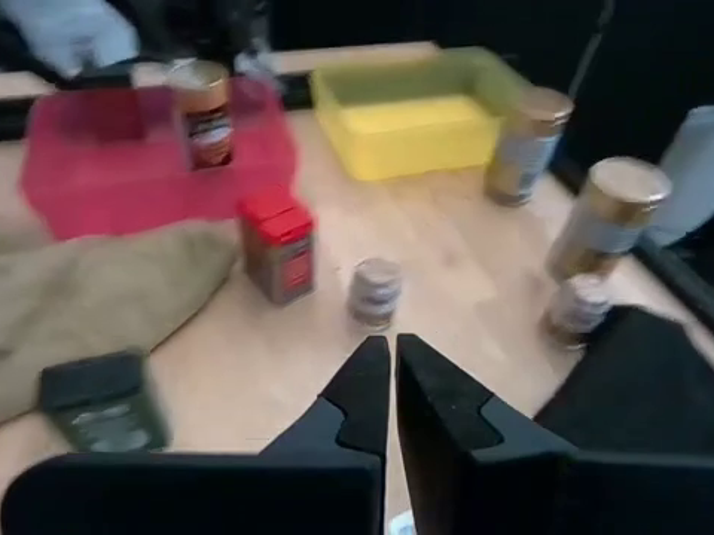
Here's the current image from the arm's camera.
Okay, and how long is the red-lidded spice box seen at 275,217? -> About 9.5 cm.
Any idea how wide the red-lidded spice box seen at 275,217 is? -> About 6.0 cm.
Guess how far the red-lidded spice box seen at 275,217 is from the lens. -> About 38.3 cm.
